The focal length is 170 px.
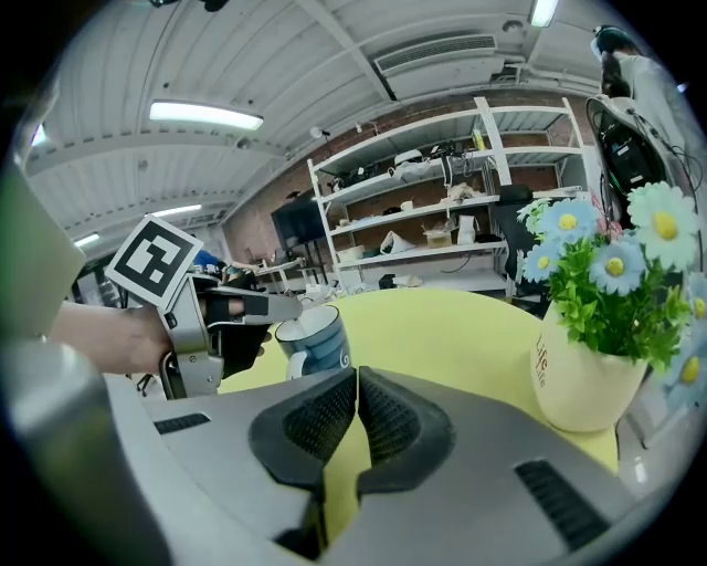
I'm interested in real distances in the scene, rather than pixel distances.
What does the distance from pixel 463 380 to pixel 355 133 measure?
335.8 cm

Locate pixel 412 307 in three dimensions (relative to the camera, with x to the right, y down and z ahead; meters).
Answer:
(0.142, 0.059, 0.403)

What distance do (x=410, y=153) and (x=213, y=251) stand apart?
6.322m

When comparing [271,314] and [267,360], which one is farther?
[267,360]

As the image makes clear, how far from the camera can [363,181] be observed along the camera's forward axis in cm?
174.8

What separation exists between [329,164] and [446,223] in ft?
5.422

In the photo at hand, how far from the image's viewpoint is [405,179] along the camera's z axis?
73.49 inches

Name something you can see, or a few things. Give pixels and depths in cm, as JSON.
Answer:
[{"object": "cup", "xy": [317, 339], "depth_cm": 17.2}]

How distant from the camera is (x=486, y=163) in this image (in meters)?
1.521

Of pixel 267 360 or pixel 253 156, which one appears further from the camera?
pixel 253 156

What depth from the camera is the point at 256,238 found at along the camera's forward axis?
4.186 meters

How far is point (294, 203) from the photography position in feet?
8.898

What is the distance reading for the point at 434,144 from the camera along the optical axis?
69.65 inches

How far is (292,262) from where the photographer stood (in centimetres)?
330.6

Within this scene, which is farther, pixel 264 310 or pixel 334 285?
pixel 334 285

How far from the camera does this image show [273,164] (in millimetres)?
3029

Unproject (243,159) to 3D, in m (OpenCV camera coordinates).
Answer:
(-2.285, -2.542, 2.576)

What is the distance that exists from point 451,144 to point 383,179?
0.795 m
